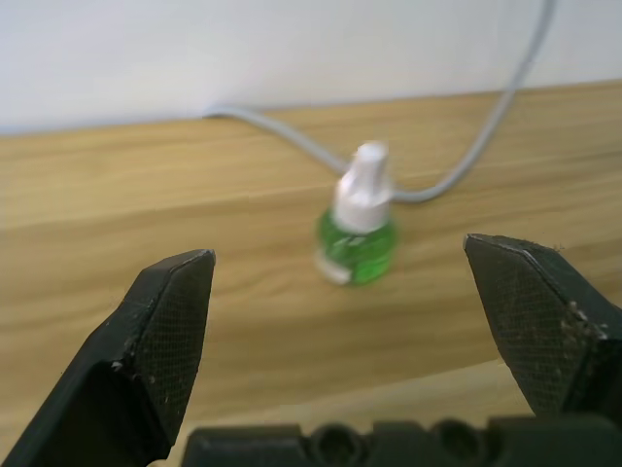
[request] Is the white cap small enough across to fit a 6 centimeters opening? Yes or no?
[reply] Yes
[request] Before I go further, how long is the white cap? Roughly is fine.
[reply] The overall length of the white cap works out to 4 centimeters.
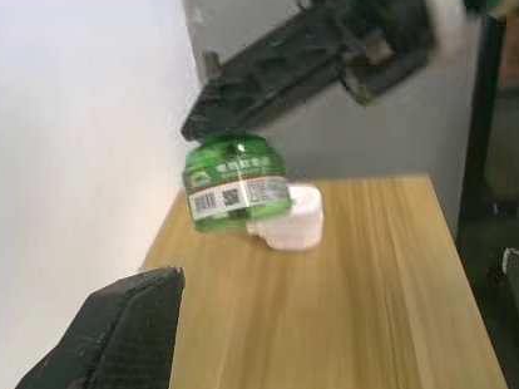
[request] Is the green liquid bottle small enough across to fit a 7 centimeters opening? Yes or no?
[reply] Yes
